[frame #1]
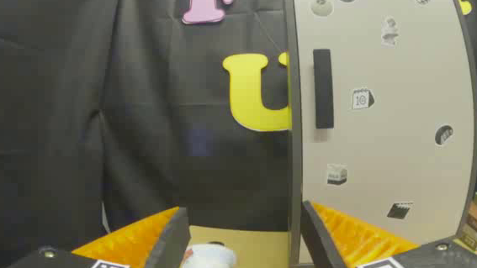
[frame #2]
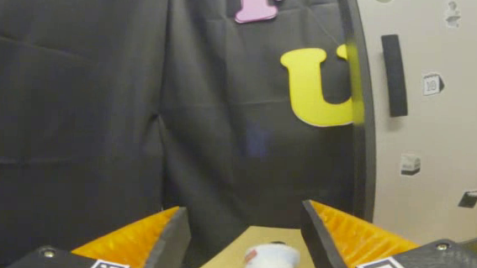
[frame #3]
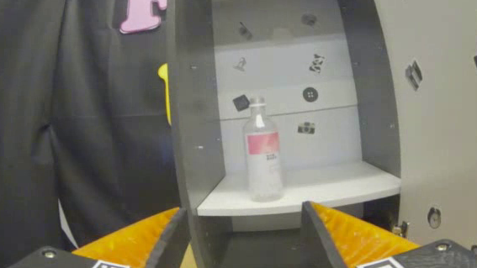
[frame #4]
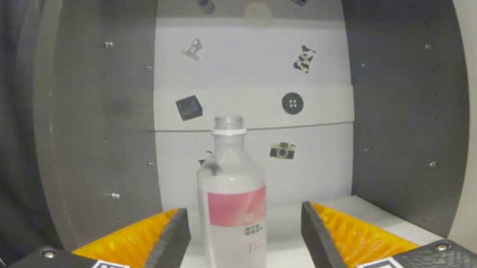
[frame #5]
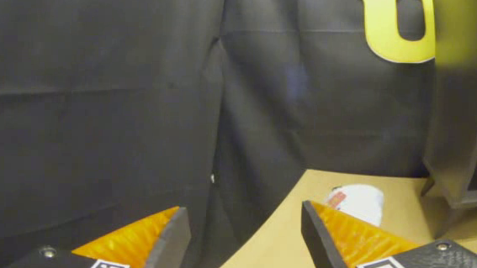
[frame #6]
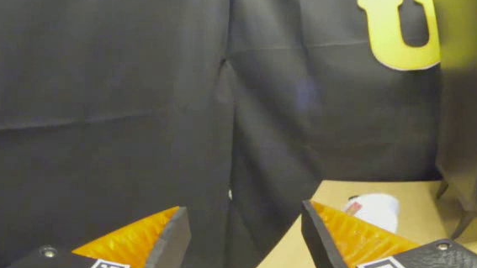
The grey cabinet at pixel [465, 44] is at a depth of 17 inches.
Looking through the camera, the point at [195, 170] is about 40 inches away.
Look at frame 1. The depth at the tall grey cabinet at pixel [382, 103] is 17 inches.
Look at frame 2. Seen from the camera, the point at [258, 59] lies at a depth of 43 inches.
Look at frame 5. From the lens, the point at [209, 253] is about 50 inches away.
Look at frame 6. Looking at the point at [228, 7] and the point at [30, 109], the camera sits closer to the point at [30, 109].
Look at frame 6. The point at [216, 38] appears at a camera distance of 42 inches.
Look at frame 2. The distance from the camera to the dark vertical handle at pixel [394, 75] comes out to 14 inches.
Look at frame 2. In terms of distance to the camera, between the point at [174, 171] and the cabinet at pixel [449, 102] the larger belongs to the point at [174, 171].
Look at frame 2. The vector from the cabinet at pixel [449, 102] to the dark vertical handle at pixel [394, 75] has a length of 5 inches.
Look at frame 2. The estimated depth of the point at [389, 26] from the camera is 15 inches.
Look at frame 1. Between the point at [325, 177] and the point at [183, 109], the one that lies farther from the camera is the point at [183, 109].
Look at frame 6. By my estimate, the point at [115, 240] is 5 inches from the camera.
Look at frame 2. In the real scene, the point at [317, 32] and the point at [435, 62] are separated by 29 inches, point to point.
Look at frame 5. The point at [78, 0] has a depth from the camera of 21 inches.
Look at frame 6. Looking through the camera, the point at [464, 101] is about 19 inches away.
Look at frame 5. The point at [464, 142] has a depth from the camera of 17 inches.
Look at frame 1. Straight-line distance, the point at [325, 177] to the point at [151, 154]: 34 inches.
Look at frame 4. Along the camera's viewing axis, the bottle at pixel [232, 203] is 9 inches out.
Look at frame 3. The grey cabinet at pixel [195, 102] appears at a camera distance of 21 inches.
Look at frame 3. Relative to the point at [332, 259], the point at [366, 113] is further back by 20 inches.
